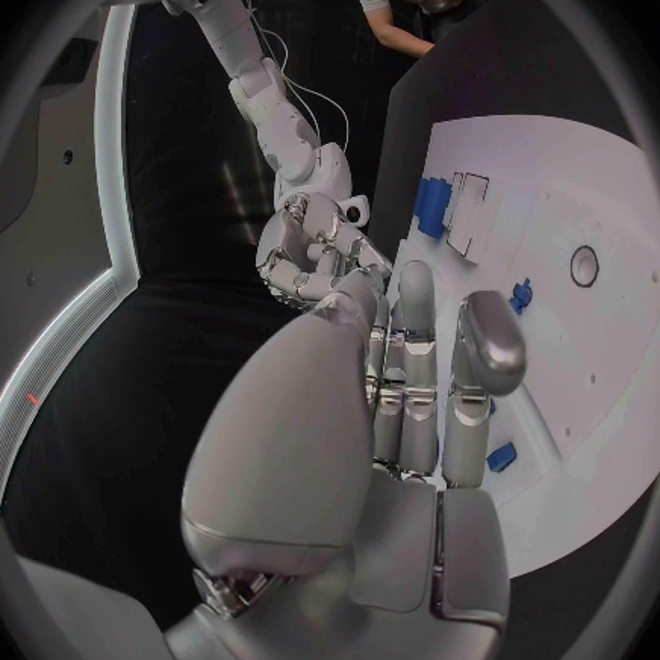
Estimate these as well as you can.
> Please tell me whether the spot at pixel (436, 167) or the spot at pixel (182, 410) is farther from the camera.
The spot at pixel (182, 410).
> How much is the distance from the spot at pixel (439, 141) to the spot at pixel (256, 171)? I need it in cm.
106.1 cm.
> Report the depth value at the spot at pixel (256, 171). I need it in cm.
98.4 cm.
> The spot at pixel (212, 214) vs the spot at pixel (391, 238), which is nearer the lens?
The spot at pixel (391, 238).
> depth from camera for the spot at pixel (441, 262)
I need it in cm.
24.3 cm.
